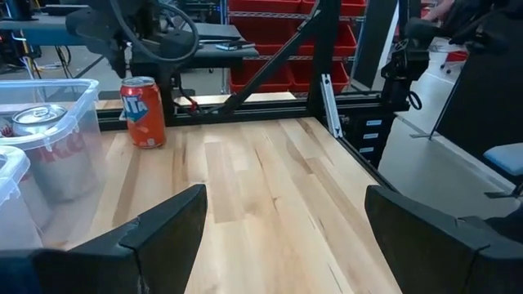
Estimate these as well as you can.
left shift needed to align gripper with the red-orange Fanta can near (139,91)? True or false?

true

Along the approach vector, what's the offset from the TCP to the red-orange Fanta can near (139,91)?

35.6 centimeters

